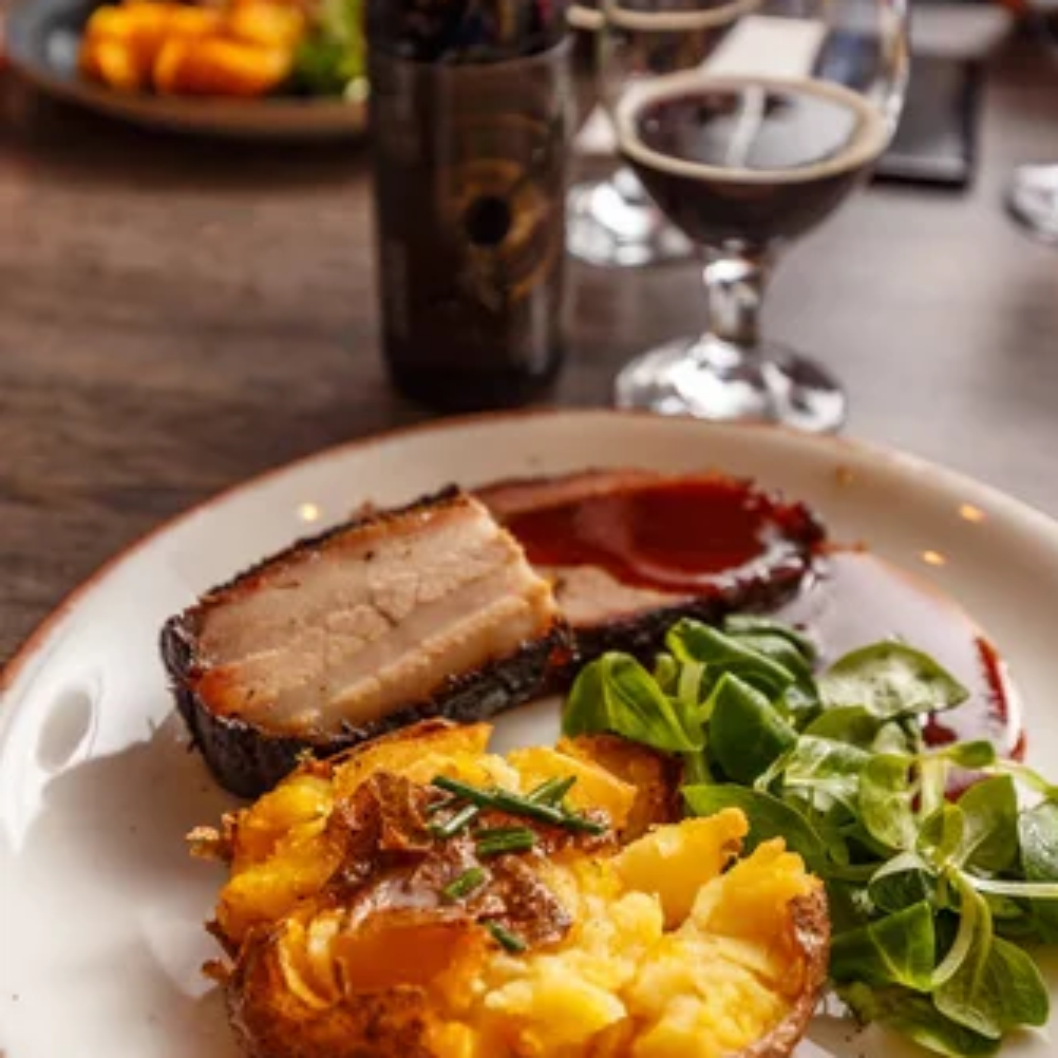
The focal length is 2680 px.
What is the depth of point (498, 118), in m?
0.691
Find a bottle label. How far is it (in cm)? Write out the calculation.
Location: (473, 210)
Opposite edges: (470, 64), (473, 375)
Apparent span = √((473 − 470)² + (375 − 64)²) = 311 px
Physical span ≈ 8.1 cm
Depth = focal length × physical span ÷ apparent span = 2680 × 8.1 ÷ 311 = 69.8 cm
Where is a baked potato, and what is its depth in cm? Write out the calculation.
Location: (508, 942)
Opposite edges: (216, 917), (825, 967)
Apparent span = √((825 − 216)² + (967 − 917)²) = 611 px
Physical span ≈ 11.4 cm
Depth = focal length × physical span ÷ apparent span = 2680 × 11.4 ÷ 611 = 50.0 cm
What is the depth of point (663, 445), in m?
0.678
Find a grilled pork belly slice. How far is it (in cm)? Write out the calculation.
Location: (362, 638)
Opposite edges: (178, 701), (543, 578)
Apparent span = √((543 − 178)² + (701 − 578)²) = 385 px
Physical span ≈ 8.5 cm
Depth = focal length × physical span ÷ apparent span = 2680 × 8.5 ÷ 385 = 59.2 cm
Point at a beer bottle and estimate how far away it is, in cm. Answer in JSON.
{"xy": [464, 36], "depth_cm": 68.6}
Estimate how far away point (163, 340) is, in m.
0.764
